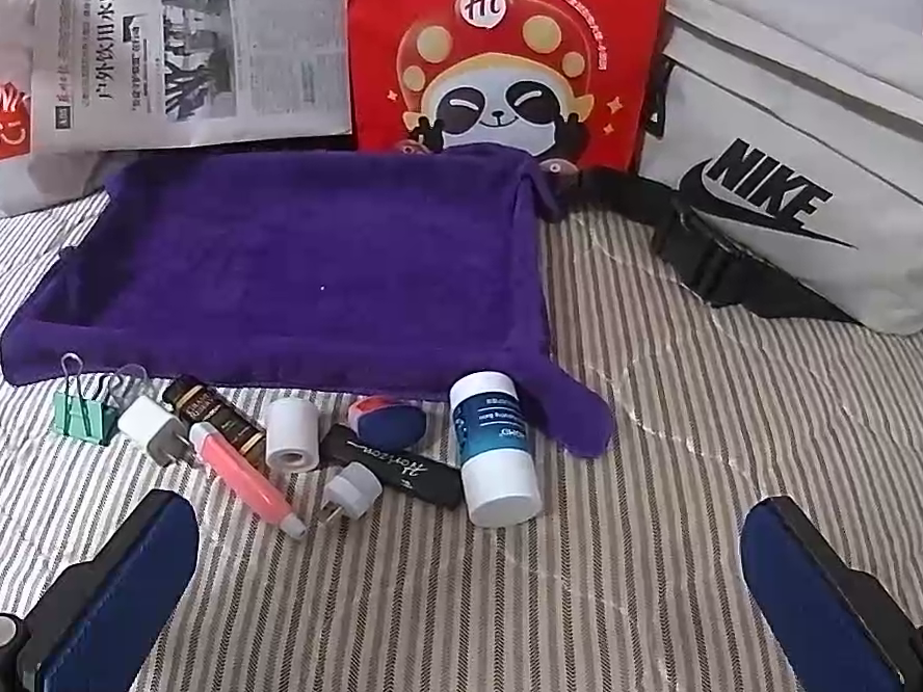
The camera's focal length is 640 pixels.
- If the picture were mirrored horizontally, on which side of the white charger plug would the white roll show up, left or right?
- left
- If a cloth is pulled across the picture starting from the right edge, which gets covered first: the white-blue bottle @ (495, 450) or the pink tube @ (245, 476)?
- the white-blue bottle
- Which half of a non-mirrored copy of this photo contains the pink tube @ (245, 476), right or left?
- left
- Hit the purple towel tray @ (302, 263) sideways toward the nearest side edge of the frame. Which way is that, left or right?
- left
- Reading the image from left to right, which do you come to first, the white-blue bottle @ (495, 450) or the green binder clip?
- the green binder clip
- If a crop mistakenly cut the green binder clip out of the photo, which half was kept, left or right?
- right
